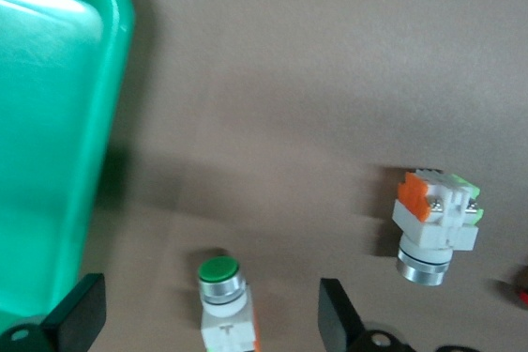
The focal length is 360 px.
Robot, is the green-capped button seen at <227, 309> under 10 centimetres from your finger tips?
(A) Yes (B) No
(A) Yes
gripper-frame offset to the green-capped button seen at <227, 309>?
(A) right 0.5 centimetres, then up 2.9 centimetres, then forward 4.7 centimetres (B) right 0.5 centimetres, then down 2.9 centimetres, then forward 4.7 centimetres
(B) right 0.5 centimetres, then down 2.9 centimetres, then forward 4.7 centimetres
